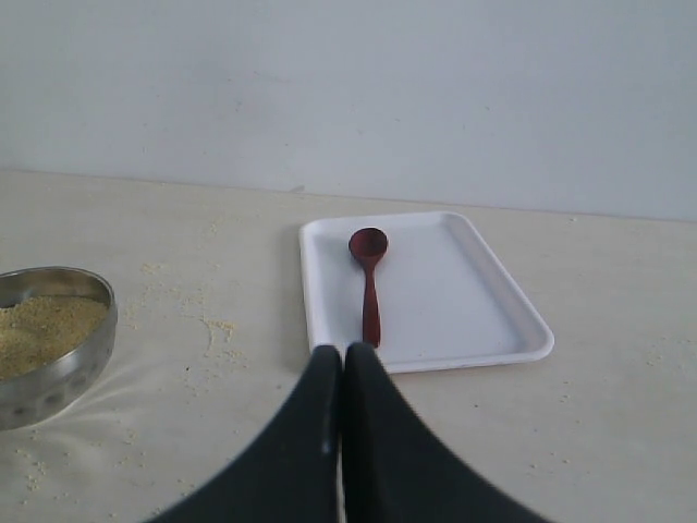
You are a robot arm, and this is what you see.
| lens-to-surface at [218, 457] distance | 351 mm |
| the surface at [25, 368] observed depth | 374 mm |
| depth order the surface at [565, 123] vs the surface at [46, 295] - farther | the surface at [565, 123] |
| depth to the surface at [64, 453] | 354 mm |
